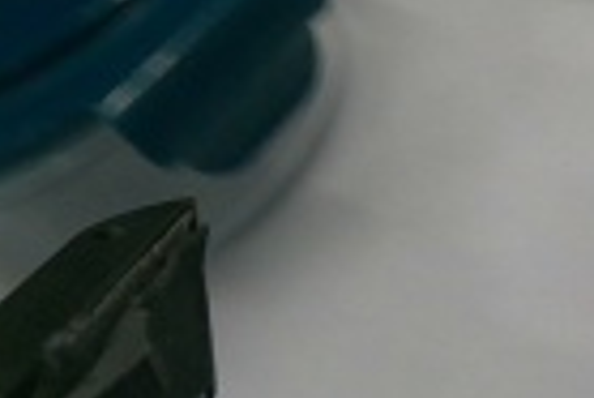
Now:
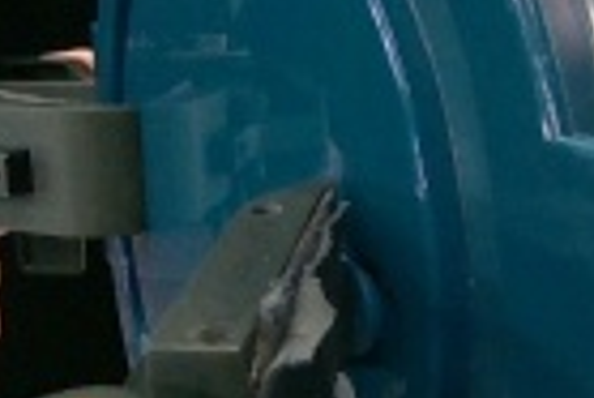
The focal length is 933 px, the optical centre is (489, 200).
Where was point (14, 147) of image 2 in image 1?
out of view
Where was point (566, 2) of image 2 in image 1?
out of view
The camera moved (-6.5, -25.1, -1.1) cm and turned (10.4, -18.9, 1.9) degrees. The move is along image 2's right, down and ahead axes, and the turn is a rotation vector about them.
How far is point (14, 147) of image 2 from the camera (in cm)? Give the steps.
In image 1: out of view, so can't triangulate
Estimated depth ≈ 17.3 cm
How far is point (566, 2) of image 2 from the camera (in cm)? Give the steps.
In image 1: out of view, so can't triangulate
Estimated depth ≈ 8.5 cm
